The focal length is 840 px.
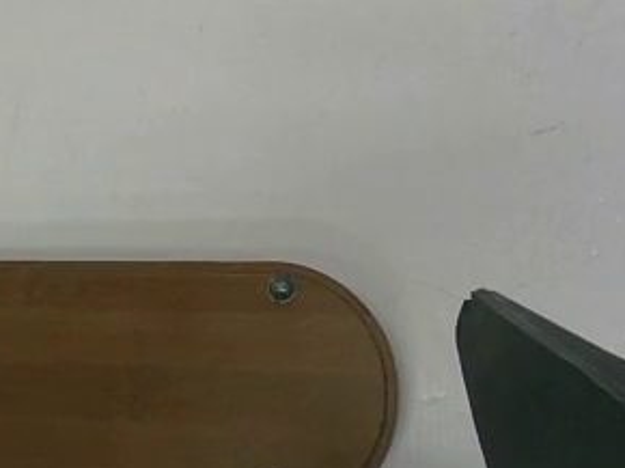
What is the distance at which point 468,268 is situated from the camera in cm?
34.3

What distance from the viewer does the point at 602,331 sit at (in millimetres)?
327

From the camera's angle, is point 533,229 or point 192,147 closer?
point 533,229

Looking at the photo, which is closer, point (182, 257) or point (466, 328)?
point (466, 328)

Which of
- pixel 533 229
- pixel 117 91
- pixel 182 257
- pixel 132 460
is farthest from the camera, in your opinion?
pixel 117 91

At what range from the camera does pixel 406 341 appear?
339 mm

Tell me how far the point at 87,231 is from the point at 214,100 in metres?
0.085

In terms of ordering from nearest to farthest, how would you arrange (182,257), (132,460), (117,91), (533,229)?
(132,460), (533,229), (182,257), (117,91)

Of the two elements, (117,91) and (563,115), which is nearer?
(563,115)

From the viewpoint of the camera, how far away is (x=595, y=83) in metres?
0.355

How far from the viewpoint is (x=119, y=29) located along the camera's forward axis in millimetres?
409

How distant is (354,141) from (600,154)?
0.324 ft

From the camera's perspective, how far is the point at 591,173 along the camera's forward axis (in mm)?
344

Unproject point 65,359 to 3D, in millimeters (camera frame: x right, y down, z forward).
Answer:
(-101, 51, 337)

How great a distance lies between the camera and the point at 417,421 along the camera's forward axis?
1.082 ft

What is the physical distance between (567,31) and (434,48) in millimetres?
55

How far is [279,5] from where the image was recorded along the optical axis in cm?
39.5

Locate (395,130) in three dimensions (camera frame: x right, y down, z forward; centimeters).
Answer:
(3.5, -4.5, 36.6)

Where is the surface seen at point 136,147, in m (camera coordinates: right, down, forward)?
(-0.083, -0.041, 0.388)

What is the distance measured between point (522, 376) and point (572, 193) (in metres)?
0.234

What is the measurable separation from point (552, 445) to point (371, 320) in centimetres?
20.5

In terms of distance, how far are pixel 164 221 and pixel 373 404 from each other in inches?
5.08

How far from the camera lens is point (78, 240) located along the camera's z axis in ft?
1.246
